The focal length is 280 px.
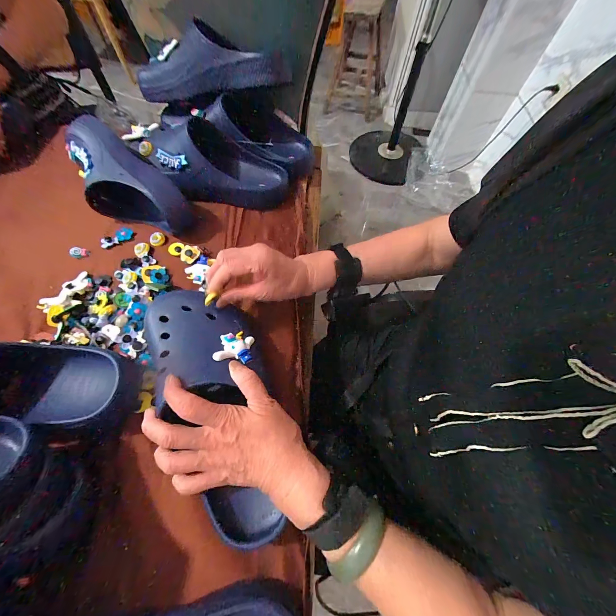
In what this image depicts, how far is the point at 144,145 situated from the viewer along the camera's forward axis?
0.464 meters

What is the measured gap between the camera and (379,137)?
143.5 centimetres

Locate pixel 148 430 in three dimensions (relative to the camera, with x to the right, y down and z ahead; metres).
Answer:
(-0.144, 0.111, 0.250)

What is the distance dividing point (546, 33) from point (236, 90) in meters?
1.268

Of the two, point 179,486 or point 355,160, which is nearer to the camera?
point 179,486

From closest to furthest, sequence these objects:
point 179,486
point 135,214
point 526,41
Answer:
1. point 179,486
2. point 135,214
3. point 526,41

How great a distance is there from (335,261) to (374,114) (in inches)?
62.22

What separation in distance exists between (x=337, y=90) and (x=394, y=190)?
66.5cm

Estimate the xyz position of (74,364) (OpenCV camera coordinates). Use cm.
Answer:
(-25.9, 6.2, 30.6)

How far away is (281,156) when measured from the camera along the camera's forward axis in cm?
50.2

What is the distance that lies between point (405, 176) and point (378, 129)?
350 mm

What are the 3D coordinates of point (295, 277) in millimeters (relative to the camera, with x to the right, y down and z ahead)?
(-16, -37, 340)

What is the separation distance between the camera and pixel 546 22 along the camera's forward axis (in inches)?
37.93

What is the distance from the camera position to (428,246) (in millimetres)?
372

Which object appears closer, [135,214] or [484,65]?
[135,214]

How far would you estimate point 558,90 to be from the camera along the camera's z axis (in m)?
0.959

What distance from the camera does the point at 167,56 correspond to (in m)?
0.450

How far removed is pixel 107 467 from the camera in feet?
0.965

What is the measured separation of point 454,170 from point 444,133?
8.17 inches

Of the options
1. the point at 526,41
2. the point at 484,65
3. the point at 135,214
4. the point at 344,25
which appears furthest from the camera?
the point at 344,25

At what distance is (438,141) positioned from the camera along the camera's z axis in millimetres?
1379

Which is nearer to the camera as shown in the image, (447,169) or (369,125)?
(447,169)

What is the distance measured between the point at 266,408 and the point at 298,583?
0.592 ft
